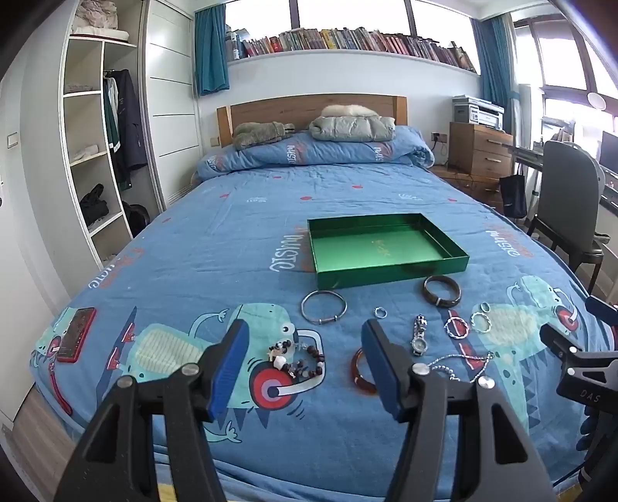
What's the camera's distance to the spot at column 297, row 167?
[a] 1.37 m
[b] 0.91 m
a

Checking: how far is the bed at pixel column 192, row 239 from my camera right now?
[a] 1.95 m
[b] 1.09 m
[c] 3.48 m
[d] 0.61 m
d

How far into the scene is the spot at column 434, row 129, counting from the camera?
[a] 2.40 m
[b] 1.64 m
b

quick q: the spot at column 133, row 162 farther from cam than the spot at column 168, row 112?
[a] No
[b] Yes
a

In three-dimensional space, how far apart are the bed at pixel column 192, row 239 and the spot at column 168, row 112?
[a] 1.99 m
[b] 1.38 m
b

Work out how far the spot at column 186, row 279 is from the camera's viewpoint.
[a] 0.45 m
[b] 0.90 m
a

